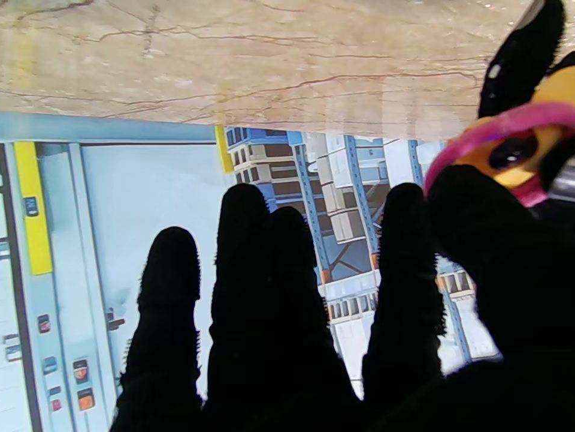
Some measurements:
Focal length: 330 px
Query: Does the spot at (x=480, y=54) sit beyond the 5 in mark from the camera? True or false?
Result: True
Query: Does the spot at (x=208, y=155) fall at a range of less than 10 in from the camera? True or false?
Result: False
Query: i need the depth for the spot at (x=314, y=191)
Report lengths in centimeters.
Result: 50.0 cm
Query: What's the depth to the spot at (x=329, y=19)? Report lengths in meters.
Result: 0.221 m
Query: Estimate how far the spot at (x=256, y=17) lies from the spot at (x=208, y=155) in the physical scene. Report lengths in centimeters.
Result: 24.7 cm
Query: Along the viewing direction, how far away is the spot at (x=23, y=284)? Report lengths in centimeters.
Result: 34.3 cm
